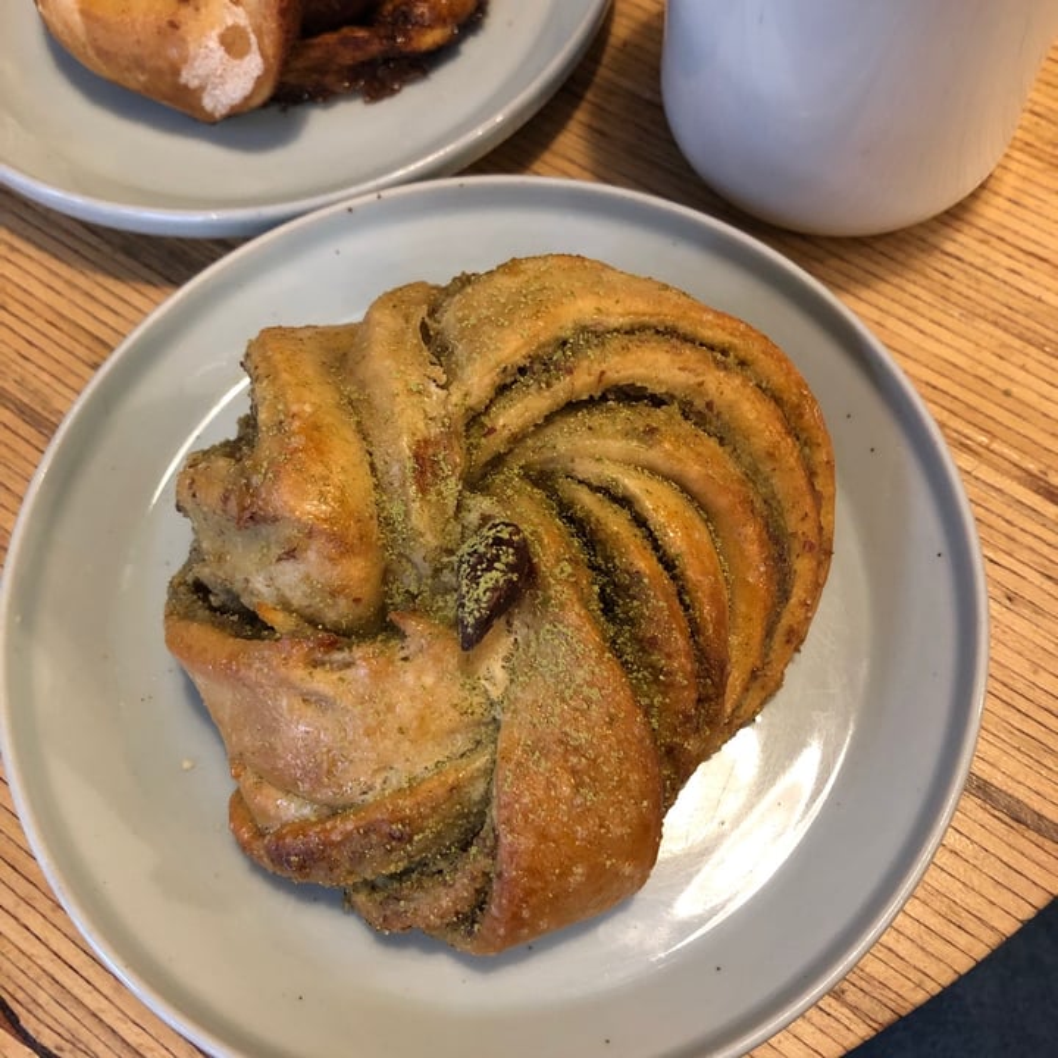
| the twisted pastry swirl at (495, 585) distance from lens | 265 millimetres. |
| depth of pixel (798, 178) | 341 millimetres. |
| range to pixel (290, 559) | 277 millimetres. |
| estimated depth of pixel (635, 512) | 281 millimetres. |
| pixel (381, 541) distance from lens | 280 millimetres. |
